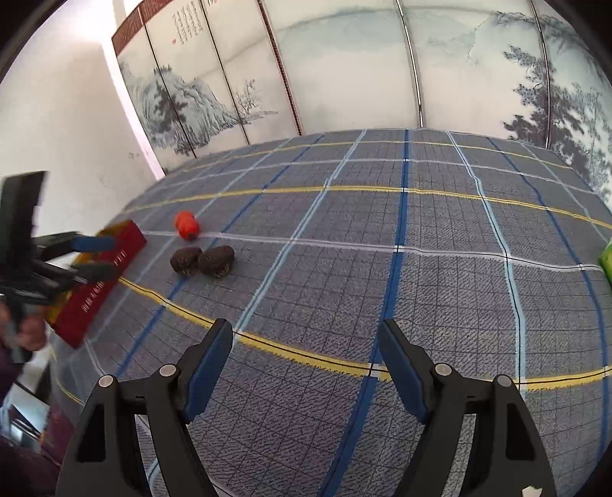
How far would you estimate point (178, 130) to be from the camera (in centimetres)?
131.9

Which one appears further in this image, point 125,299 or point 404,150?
point 404,150

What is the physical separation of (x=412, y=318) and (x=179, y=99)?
1.732 m

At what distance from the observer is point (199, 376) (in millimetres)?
69

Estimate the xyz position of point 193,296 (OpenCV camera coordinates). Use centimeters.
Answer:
(-11.1, 3.7, 21.6)

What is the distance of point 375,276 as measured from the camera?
18.0 cm

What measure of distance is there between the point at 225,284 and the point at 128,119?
7.064ft

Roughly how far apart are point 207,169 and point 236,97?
2.554ft

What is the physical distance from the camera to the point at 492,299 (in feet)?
0.432

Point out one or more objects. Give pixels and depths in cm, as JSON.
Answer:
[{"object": "painted folding screen", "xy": [344, 65], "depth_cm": 63.1}]

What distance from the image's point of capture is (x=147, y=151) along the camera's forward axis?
1.543 metres

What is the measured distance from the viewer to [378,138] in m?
0.442

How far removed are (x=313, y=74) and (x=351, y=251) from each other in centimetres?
85.3

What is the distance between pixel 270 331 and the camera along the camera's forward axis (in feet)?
0.548

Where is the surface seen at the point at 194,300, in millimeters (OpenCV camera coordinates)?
(-108, 40, 210)

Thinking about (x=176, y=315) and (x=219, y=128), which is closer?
(x=176, y=315)

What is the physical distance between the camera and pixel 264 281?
20.7 centimetres

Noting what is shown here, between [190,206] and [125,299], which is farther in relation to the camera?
[190,206]
